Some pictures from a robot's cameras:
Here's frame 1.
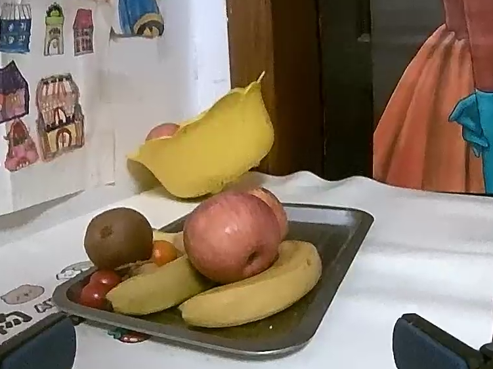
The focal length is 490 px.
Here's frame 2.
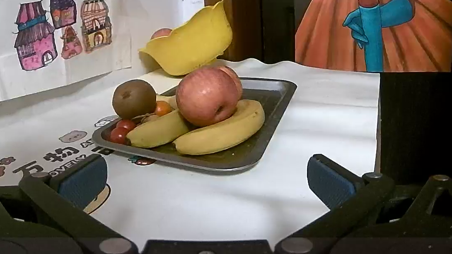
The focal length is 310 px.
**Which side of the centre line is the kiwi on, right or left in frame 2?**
Left.

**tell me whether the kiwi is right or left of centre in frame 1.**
Left.

